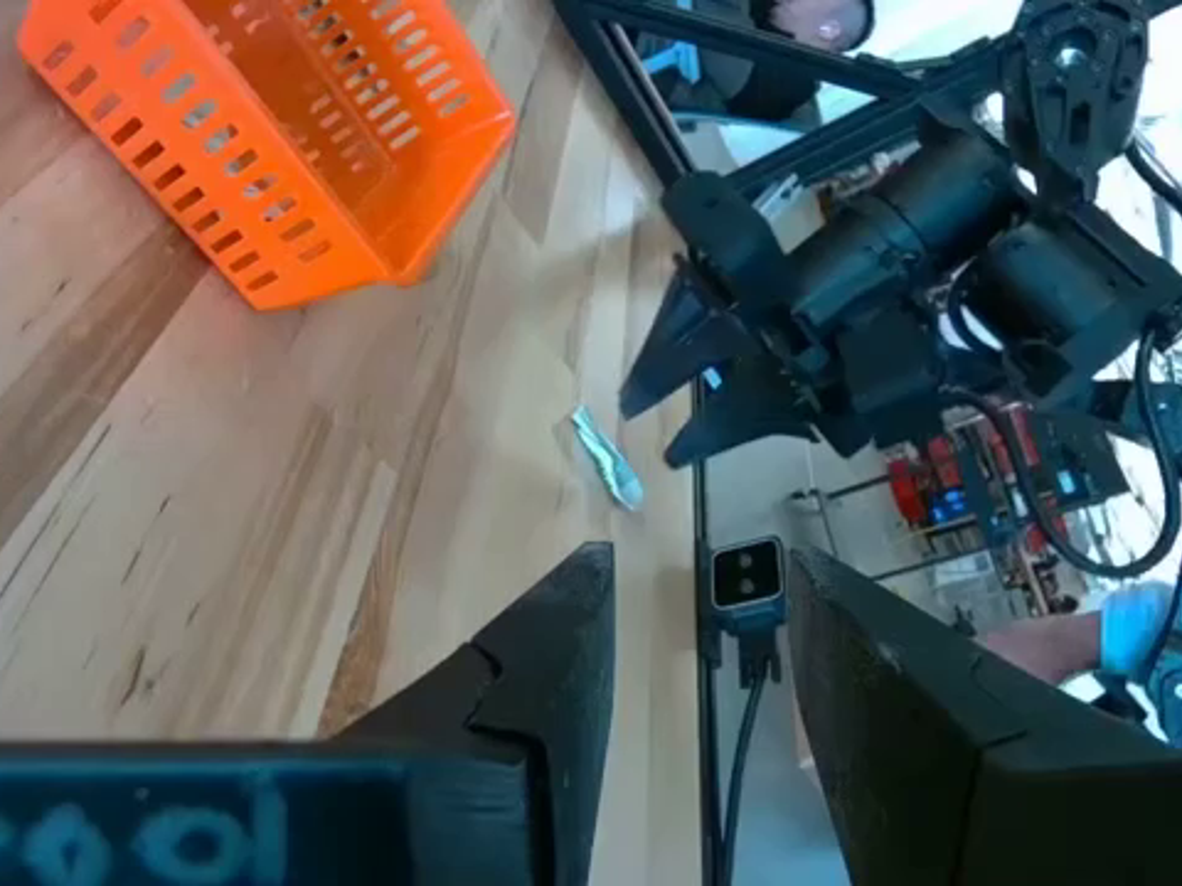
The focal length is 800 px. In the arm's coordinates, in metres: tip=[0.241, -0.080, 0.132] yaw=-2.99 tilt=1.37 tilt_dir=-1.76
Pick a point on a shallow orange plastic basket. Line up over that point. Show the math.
Shallow orange plastic basket: pixel (323, 114)
Spot straight below the gripper: (85, 811)
Error right in the picture ≈ -0.048 m, after correcting for the viewing angle (in raw pixels, the point is right of the landing spot)
Error up in the picture ≈ 0.249 m
Picture right, in the arm's axes = (cos(yaw), sin(yaw)) = (cos(-2.99), sin(-2.99)) = (-0.989, -0.151)
Picture up, in the arm's axes = (-sin(yaw), cos(yaw)) = (0.151, -0.989)
Move = error right × picture right + error up × picture up = -0.048 × (-0.989, -0.151) + 0.249 × (0.151, -0.989) = (0.085, -0.239) m
Target = tip + move = (0.241, -0.080) + (0.085, -0.239) = (0.326, -0.319) m
Distance to move = √(0.085² + (-0.239)²) = 0.254 m
Lined up before the move (within 0.02 m)? 0.254 ≥ 0.02, so no
